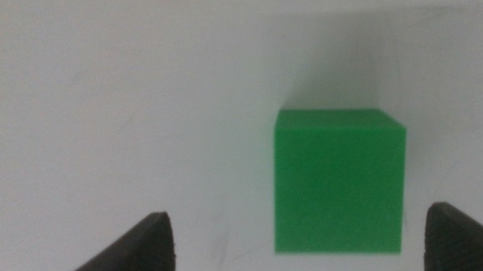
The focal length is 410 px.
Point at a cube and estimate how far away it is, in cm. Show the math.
Location: (338, 181)
Endpoints: (274, 181), (404, 181)
Size in the image = 404 − 274 = 130 px
Actual size ≈ 5.2 cm
Distance from the camera = focal length × actual size / size in the image = 410 × 5.2 / 130 = 16.4 cm
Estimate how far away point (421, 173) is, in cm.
20.4
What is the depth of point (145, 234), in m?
0.102
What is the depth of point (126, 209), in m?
0.207
